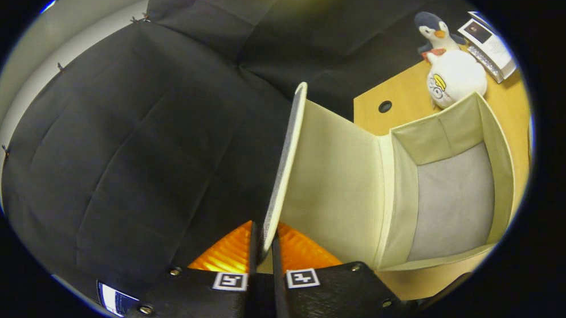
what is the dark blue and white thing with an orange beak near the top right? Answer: It's a penguin toy.
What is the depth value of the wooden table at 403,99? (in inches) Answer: 19
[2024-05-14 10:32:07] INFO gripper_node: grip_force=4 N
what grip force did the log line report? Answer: The log reported a grip force of 4 N.
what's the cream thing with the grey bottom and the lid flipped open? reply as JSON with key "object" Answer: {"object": "fabric storage box"}
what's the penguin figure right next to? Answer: The penguin is next to a round white plush toy.
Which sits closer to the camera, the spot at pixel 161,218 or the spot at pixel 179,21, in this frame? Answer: spot at pixel 161,218
